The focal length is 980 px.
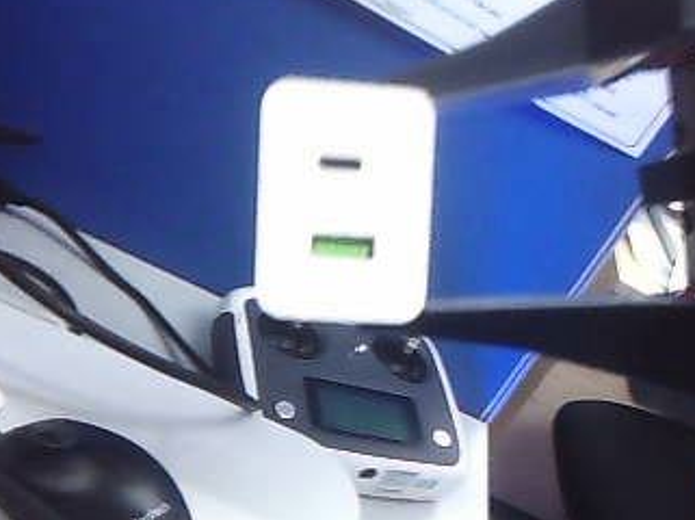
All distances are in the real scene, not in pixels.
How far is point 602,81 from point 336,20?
0.437 m

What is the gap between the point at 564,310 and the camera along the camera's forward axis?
0.693 ft

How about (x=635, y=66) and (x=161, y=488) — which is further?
(x=161, y=488)

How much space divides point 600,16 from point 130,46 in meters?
0.503

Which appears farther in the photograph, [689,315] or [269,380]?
[269,380]

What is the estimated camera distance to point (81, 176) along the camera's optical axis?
0.713 meters

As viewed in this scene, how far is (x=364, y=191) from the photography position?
7.32 inches

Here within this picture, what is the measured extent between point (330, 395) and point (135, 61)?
0.252 m

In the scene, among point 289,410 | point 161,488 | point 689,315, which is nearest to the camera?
point 689,315

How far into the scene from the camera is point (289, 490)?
1.723 ft

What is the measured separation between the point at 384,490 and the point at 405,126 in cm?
46.9

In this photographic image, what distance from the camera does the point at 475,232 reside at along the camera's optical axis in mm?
698

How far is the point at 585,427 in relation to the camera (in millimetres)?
1474

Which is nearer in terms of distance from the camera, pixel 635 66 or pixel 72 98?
pixel 635 66

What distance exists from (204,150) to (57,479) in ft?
1.034

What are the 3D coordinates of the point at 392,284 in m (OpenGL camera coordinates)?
(0.009, -0.005, -0.185)

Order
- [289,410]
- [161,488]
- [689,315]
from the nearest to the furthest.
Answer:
[689,315]
[161,488]
[289,410]

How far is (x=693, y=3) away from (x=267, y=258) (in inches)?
3.95

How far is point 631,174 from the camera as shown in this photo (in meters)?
0.665

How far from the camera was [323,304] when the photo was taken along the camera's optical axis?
0.185 metres

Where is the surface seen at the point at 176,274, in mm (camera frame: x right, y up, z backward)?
(-125, -11, -738)

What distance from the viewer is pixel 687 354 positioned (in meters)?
0.206

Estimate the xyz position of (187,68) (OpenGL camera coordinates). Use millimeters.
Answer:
(-103, 124, -668)
